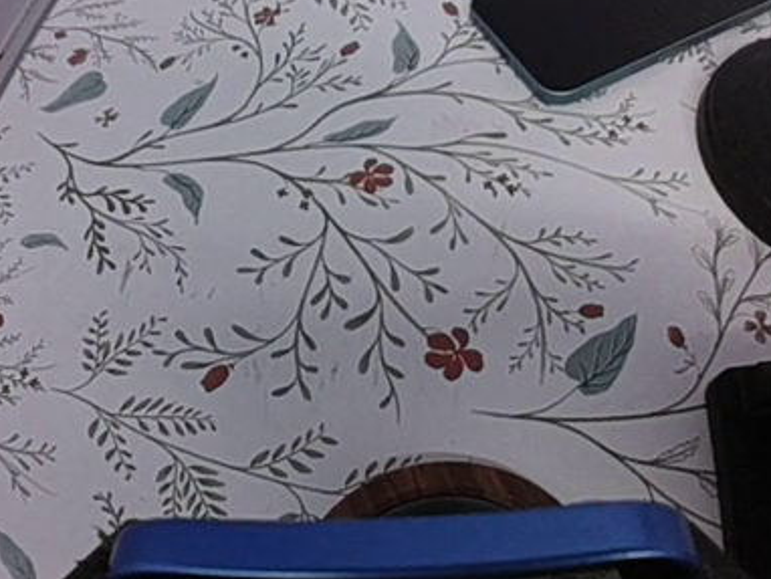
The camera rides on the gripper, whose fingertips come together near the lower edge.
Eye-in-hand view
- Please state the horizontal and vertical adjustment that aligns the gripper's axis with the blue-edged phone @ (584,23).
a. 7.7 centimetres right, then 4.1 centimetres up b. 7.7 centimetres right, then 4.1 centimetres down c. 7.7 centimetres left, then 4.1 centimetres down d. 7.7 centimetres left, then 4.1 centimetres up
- a
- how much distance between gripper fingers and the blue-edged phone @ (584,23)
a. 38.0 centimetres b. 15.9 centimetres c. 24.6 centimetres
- c
